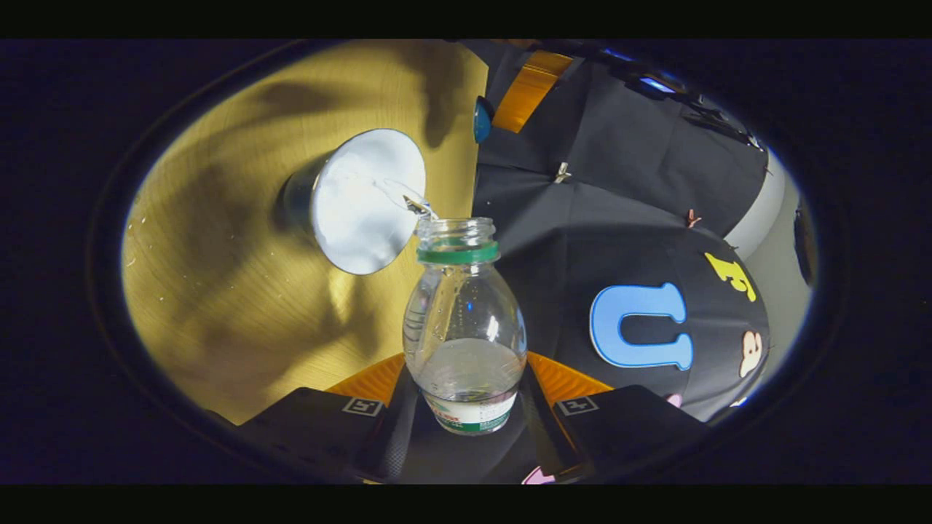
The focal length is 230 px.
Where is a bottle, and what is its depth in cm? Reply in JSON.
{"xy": [464, 340], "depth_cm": 8.8}
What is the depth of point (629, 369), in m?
0.40
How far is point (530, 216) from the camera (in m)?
0.59
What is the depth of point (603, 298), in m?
0.47
